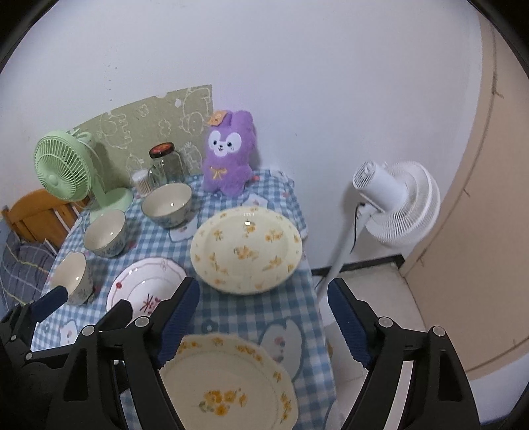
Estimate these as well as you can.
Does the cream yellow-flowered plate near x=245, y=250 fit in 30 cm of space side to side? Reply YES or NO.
YES
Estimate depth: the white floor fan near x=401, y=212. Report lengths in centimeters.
About 48.2 cm
